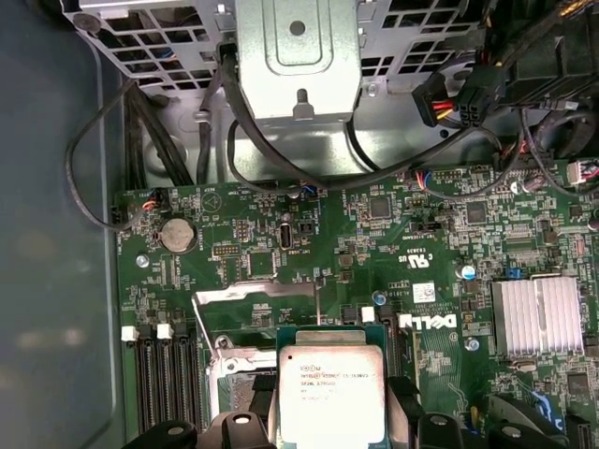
Q1. Check whether the finned heatsink at (537, 315) measures more than 4in from side to side. Return a boolean.
A1. false

Q2. distance camera the finned heatsink at (537, 315)
[inches]
A2. It's about 8.3in away.

